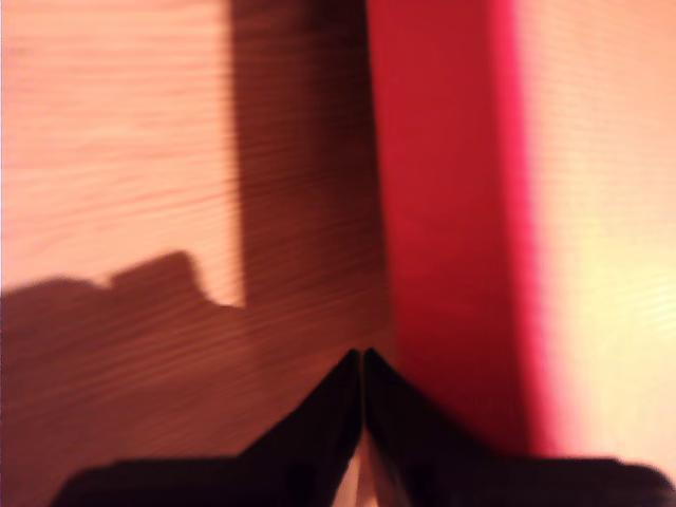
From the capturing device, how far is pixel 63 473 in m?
0.126

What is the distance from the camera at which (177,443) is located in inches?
6.00

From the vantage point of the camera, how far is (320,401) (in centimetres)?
10.0

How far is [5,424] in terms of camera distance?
117mm

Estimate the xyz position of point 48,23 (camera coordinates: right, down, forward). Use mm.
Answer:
(-80, -64, 127)

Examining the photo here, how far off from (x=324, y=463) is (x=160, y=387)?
0.088 metres

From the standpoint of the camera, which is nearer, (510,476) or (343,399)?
(510,476)

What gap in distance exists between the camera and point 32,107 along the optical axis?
0.407 feet

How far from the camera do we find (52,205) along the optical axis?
0.127 meters

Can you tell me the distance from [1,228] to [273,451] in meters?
0.091

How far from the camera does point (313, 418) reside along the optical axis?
0.093 meters

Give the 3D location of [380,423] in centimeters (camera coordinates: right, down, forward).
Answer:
(0.6, 3.2, 9.7)

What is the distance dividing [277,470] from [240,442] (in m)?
0.123

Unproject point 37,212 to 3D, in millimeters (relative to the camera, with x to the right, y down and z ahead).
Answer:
(-81, -13, 125)

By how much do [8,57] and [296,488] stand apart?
0.127 meters

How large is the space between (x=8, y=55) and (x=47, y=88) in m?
0.011

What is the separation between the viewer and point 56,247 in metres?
0.128

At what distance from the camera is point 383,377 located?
11.1 centimetres

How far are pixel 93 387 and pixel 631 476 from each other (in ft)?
0.427
